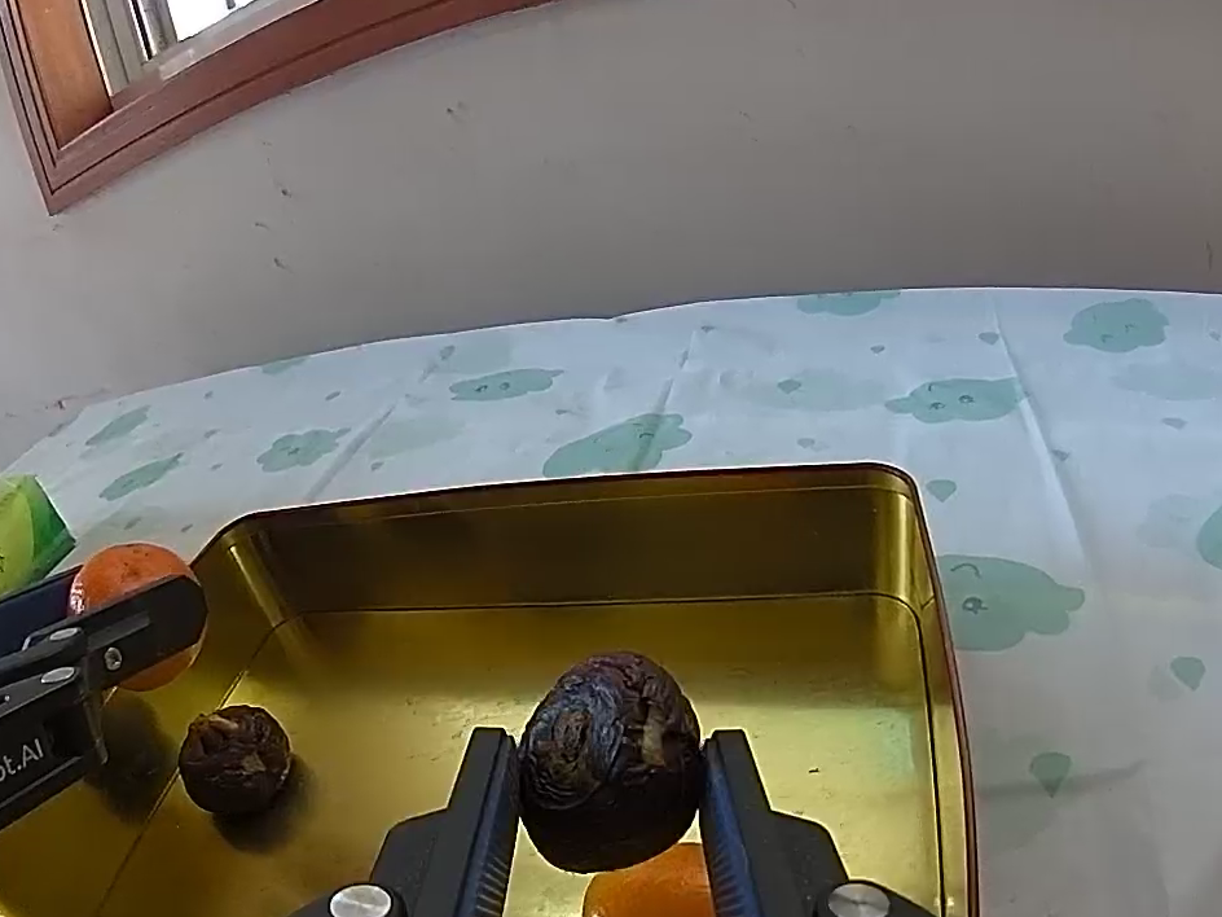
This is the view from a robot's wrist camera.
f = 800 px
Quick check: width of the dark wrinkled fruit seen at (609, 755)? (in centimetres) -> About 2.7 centimetres
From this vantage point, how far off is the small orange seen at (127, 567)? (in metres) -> About 0.188 metres
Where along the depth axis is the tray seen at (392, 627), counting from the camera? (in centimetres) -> About 28.4 centimetres
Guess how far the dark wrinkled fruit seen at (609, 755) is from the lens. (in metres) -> About 0.113 metres
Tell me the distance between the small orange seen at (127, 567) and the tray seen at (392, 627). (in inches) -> About 4.4 inches
